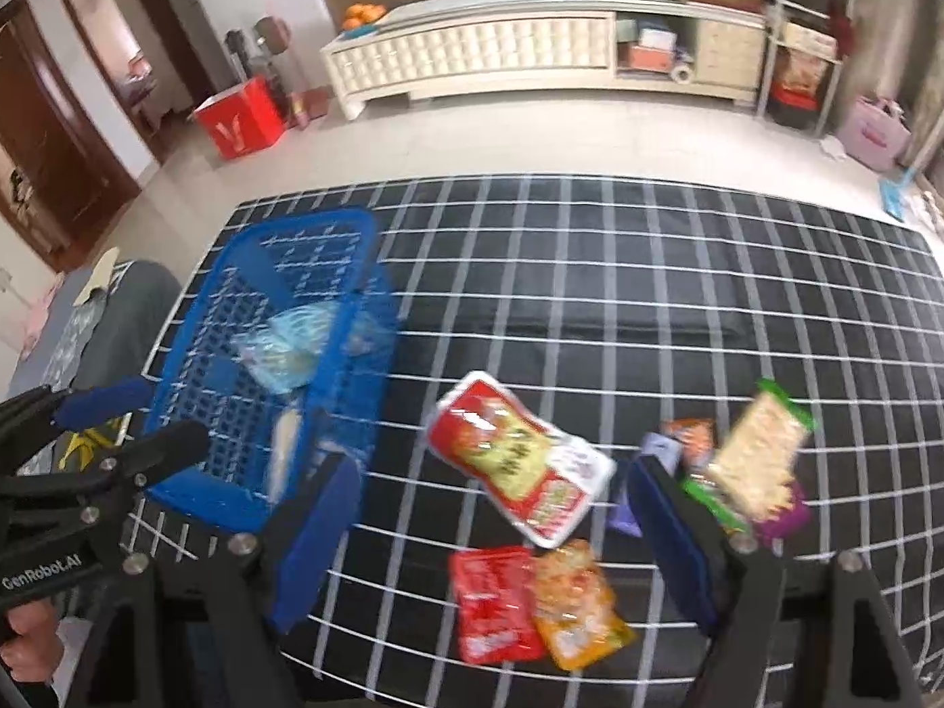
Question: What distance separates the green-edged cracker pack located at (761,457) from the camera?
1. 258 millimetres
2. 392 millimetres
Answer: 1

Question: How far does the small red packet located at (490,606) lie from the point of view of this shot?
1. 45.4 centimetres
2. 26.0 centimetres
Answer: 2

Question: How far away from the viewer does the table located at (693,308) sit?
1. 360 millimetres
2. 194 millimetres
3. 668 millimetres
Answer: 1

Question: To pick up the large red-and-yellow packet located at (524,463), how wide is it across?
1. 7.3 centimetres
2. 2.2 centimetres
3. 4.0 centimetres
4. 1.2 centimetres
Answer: 1

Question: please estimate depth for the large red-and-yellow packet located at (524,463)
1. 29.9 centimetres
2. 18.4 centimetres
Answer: 1

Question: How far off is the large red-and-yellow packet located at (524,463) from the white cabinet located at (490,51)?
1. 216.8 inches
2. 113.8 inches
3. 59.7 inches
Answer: 3

